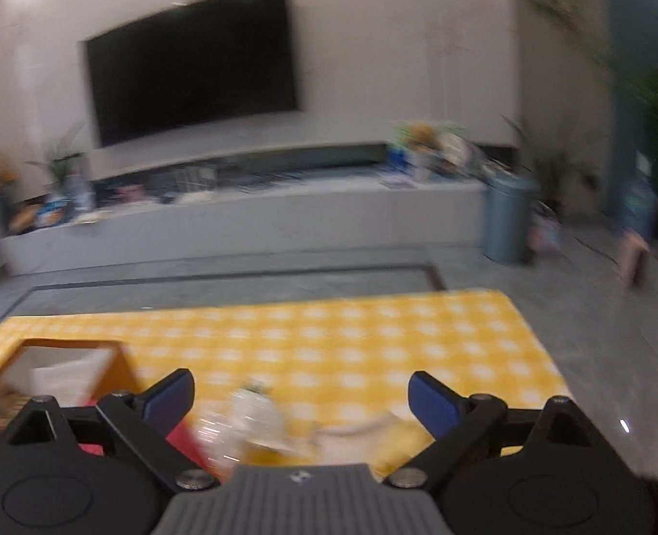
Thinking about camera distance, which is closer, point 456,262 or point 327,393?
point 327,393

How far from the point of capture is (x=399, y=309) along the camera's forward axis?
59.8 cm

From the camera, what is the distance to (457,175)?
171.8 centimetres

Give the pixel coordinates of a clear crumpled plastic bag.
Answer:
[250,417]

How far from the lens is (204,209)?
5.491 ft

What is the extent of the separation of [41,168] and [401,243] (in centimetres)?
227.7

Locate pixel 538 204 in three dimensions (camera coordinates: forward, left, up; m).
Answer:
(1.626, -1.085, 0.335)

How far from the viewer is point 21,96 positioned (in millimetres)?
1508

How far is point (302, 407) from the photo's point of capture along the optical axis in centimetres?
42.4

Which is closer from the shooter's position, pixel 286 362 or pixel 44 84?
pixel 286 362

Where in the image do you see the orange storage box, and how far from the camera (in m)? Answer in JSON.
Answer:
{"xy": [115, 364], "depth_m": 0.356}

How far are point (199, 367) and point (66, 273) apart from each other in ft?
6.296

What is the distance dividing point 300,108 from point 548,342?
57.02 inches

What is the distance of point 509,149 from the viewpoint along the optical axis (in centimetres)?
176.4

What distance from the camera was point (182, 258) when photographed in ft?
5.888

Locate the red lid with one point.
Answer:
(182,441)

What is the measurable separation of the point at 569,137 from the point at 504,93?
525mm

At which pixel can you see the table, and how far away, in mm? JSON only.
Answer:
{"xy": [357, 340], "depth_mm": 535}

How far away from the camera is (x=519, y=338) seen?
50.4 centimetres

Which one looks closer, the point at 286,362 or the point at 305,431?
the point at 305,431

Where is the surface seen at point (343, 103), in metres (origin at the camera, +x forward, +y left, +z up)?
(1.681, -0.080, 0.817)
